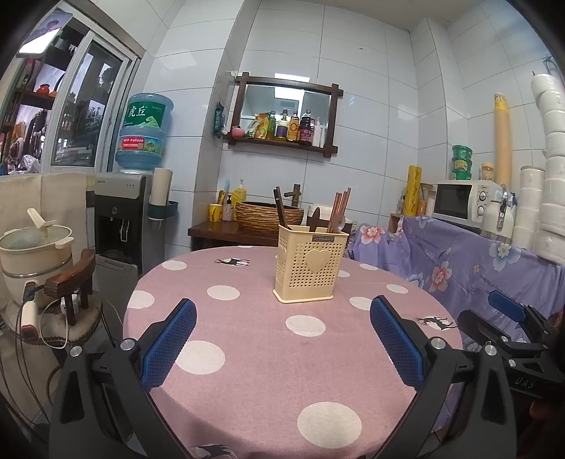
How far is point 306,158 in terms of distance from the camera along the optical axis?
1.413 meters

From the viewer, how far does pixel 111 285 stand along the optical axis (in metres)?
0.828

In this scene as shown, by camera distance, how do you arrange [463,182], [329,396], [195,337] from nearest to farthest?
[329,396]
[195,337]
[463,182]

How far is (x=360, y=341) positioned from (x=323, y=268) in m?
0.176

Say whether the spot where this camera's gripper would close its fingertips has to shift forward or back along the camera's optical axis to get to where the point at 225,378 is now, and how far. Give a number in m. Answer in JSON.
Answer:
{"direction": "forward", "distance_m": 0.087}

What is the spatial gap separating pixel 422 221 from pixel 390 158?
1.969 ft

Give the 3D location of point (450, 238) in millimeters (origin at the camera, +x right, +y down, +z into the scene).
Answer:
(824, 10, 834)

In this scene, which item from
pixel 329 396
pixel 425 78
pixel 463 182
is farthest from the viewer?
pixel 425 78

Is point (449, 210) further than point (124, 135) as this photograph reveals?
Yes

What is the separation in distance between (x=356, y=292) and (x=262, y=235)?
0.631 metres

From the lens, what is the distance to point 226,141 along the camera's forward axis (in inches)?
53.93

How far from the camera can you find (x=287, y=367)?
0.839 ft

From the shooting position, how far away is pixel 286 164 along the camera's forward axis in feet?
4.649

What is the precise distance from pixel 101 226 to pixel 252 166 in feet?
3.363

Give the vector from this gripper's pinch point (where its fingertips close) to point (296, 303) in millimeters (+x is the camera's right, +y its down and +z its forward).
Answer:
(28, 106, 313)

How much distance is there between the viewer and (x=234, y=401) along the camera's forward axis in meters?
0.184

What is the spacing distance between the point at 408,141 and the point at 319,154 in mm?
768

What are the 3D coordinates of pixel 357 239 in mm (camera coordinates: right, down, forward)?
(385, 12, 1071)

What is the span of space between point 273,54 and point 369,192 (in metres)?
1.312

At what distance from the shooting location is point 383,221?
151.4cm

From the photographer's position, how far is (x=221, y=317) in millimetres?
351

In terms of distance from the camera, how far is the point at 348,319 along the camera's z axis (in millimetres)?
395

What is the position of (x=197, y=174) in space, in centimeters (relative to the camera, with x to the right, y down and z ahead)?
(-45.0, -32.9, 105.0)

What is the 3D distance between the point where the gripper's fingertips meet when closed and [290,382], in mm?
176

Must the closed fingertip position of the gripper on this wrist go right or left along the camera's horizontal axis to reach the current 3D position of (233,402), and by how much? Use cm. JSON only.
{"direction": "left", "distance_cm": 5.4}

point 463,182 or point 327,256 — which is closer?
point 327,256

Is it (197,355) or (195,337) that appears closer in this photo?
(197,355)
